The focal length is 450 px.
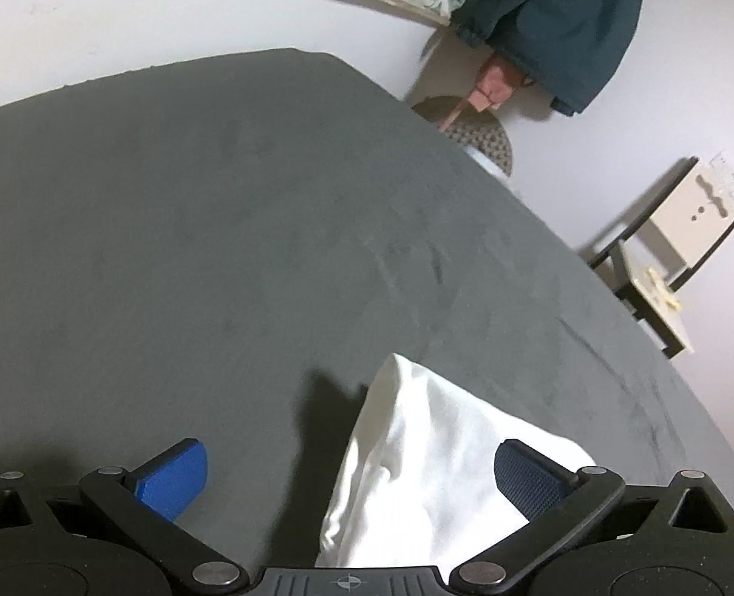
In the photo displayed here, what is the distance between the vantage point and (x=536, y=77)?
49.65 inches

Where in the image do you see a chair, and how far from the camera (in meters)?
(664, 252), 1.608 meters

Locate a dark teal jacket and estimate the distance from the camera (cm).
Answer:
(567, 10), 108.3 cm

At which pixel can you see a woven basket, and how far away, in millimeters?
(477, 136), 1700 millimeters

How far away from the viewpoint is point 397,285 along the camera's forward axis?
1.233 feet

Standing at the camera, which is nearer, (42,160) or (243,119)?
(42,160)

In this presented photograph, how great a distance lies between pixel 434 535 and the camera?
0.228m

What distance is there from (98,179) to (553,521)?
31.3cm

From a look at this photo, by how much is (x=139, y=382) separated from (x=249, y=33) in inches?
20.21

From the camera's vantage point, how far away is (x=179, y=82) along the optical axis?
1.298ft

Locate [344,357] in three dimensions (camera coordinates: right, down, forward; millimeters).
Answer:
(-14, 38, 290)

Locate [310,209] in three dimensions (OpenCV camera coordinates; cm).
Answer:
(-4.7, -7.5, 37.4)

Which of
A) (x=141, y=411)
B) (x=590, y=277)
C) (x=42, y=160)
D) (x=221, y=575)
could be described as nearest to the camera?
(x=221, y=575)

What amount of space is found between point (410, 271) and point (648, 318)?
1352 millimetres

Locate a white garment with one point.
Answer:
(427, 459)

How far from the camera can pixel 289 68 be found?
0.569m

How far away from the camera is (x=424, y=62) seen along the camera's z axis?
1522 mm

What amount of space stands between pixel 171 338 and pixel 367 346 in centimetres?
13.5

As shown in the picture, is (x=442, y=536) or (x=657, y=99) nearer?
(x=442, y=536)

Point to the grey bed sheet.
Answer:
(166,252)

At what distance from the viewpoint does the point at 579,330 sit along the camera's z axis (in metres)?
0.557

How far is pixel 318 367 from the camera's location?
27.3cm
